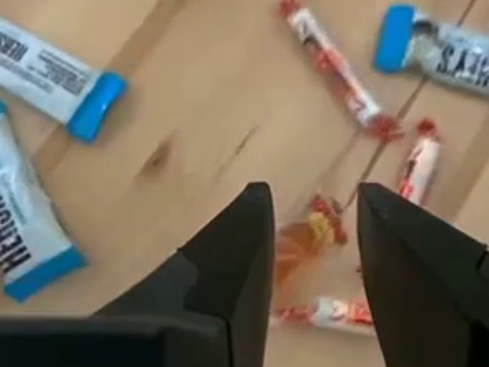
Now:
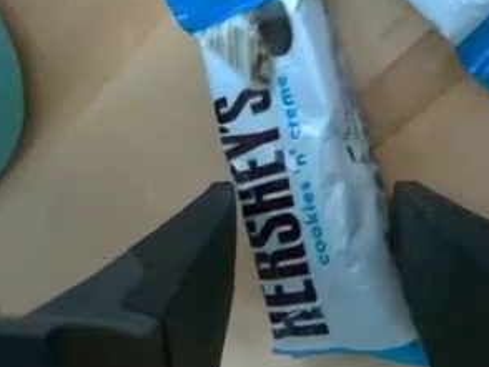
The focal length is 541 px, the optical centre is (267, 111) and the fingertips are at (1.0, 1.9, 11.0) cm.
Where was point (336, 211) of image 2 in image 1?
[26, 200]
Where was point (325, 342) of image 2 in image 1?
[30, 263]
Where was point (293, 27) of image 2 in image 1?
out of view
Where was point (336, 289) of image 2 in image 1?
[31, 233]
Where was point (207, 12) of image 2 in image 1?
out of view
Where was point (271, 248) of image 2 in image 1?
out of view
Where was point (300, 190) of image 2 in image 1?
[8, 197]
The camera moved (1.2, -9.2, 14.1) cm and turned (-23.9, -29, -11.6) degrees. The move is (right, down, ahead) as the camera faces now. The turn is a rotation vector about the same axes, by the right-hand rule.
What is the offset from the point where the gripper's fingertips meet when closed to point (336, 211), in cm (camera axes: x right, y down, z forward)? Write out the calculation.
In image 1: (26, 200)
Lens distortion: small
With the camera's turn undone = (26, 200) rotated by (23.9, 29, 11.6) degrees = (324, -52)
Disparity in y = -52 - 211 = -263 px
Pixels from centre = -52 - 111 = -163 px
Depth = (focal length * move down - pixels from centre * move ahead) / disparity = (541 * (-9.2) - (-163) * 14.1) / (-263) = (-4977.2 - (-2298.3)) / (-263) = -2678.9 / (-263) = 10.2 cm
Right of the camera = (x - centre x) * depth / focal length = (336 - 267) * 10.2 / 541 = 1.3 cm
Down from the camera = (y - centre y) * depth / focal length = (211 - 111) * 10.2 / 541 = 1.9 cm
From the fingertips = (right, down, depth) - fingertips = (1.3, 1.9, 10.2) - (1.0, 1.9, 11.0) = (0.3, 0.0, -0.8) cm
Between the fingers? yes
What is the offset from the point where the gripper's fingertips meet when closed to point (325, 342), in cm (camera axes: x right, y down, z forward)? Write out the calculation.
In image 1: (30, 263)
Lens distortion: small
With the camera's turn undone = (30, 263) rotated by (23.9, 29, 11.6) degrees = (320, 8)
Disparity in y = 8 - 342 = -334 px
Pixels from centre = 8 - 111 = -103 px
Depth = (focal length * move down - pixels from centre * move ahead) / disparity = (541 * (-9.2) - (-103) * 14.1) / (-334) = (-4977.2 - (-1452.3)) / (-334) = -3524.9 / (-334) = 10.6 cm
Right of the camera = (x - centre x) * depth / focal length = (325 - 267) * 10.6 / 541 = 1.1 cm
Down from the camera = (y - centre y) * depth / focal length = (342 - 111) * 10.6 / 541 = 4.5 cm
From the fingertips = (right, down, depth) - fingertips = (1.1, 4.5, 10.6) - (1.0, 1.9, 11.0) = (0.1, 2.6, -0.4) cm
Between the fingers? no
